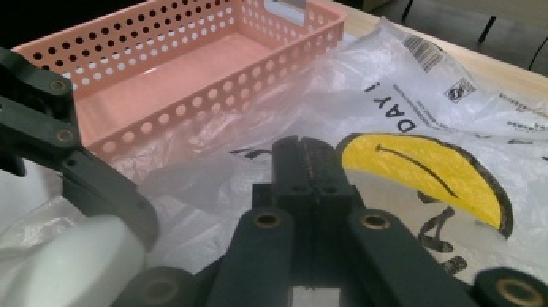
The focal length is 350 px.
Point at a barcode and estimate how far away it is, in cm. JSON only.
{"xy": [428, 54], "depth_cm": 30.4}
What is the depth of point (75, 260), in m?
0.102
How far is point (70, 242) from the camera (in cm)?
11.1
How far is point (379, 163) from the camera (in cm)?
25.5
